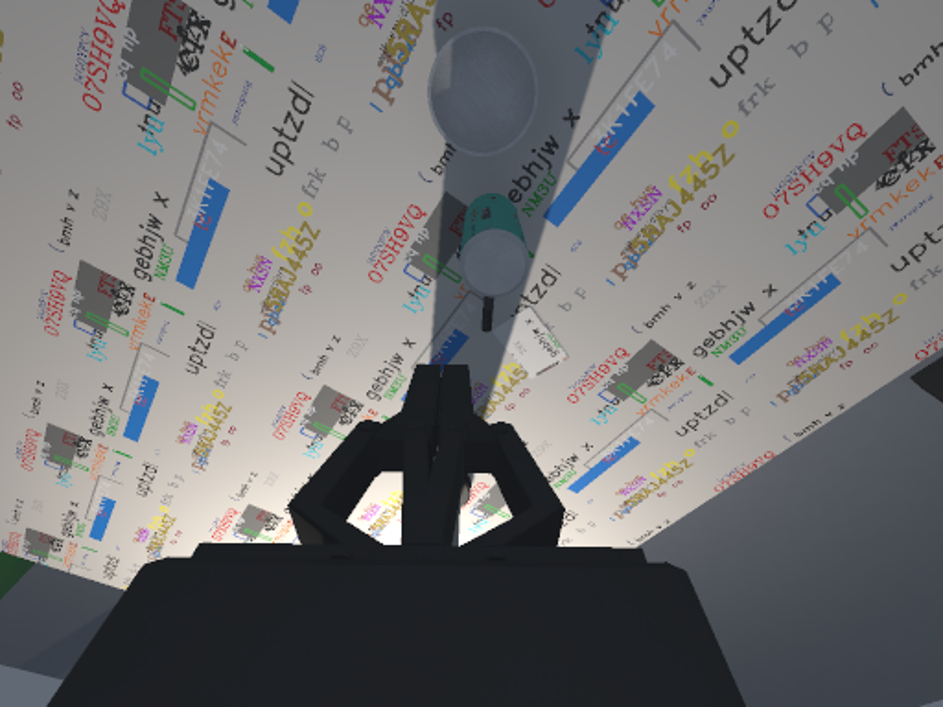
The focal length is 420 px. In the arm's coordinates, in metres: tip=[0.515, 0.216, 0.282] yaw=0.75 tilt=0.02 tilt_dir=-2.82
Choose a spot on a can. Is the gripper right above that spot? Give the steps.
Can: pixel (492, 247)
Spot straight below the gripper: (466, 207)
Offset right in the picture ~ 0.023 m
Offset up in the picture ~ 0.003 m
Picture right, in the arm's axes = (cos(yaw), sin(yaw)) = (cos(0.75), sin(0.75)) = (0.732, 0.682)
Picture up, in the arm's axes = (-sin(yaw), cos(yaw)) = (-0.682, 0.732)
Move = offset right * picture right + offset up * picture up = 0.023 * (0.732, 0.682) + 0.003 * (-0.682, 0.732) = (0.015, 0.018) m
Goal = tip + move = (0.515, 0.216) + (0.015, 0.018) = (0.530, 0.234) m
Length of the move = sqrt(0.015**2 + 0.018**2) = 0.023 m
Lined up (within 0.02 m)? 0.023 >= 0.02, so no
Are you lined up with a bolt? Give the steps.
Bolt: pixel (487, 313)
Spot straight below the gripper: (466, 207)
Offset right in the picture ~ 0.025 m
Offset up in the picture ~ -0.111 m
Picture right, in the arm's axes = (cos(yaw), sin(yaw)) = (cos(0.75), sin(0.75)) = (0.732, 0.682)
Picture up, in the arm's axes = (-sin(yaw), cos(yaw)) = (-0.682, 0.732)
Move = offset right * picture right + offset up * picture up = 0.025 * (0.732, 0.682) + (-0.111) * (-0.682, 0.732) = (0.094, -0.064) m
Goal = tip + move = (0.515, 0.216) + (0.094, -0.064) = (0.609, 0.152) m
Length of the move = sqrt(0.094**2 + (-0.064)**2) = 0.114 m
Lined up (within 0.02 m)? 0.114 >= 0.02, so no
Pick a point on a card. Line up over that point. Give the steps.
Card: pixel (529, 343)
Spot straight below the gripper: (466, 207)
Offset right in the picture ~ 0.078 m
Offset up in the picture ~ -0.154 m
Picture right, in the arm's axes = (cos(yaw), sin(yaw)) = (cos(0.75), sin(0.75)) = (0.732, 0.682)
Picture up, in the arm's axes = (-sin(yaw), cos(yaw)) = (-0.682, 0.732)
Move = offset right * picture right + offset up * picture up = 0.078 * (0.732, 0.682) + (-0.154) * (-0.682, 0.732) = (0.162, -0.060) m
Goal = tip + move = (0.515, 0.216) + (0.162, -0.060) = (0.677, 0.156) m
Length of the move = sqrt(0.162**2 + (-0.060)**2) = 0.173 m
Already lined up (within 0.02 m)? 0.173 >= 0.02, so no
